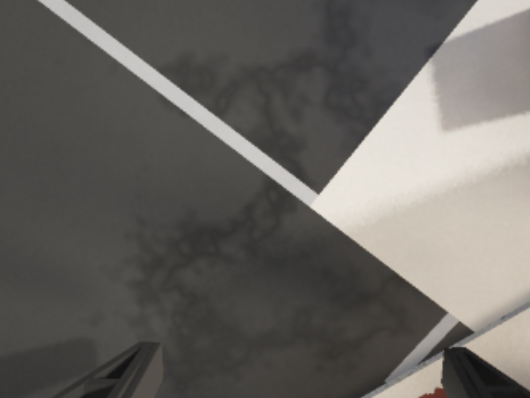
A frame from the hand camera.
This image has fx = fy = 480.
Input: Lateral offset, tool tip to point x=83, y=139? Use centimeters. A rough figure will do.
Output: left 5 cm
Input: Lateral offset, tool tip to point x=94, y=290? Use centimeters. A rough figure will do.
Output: left 5 cm
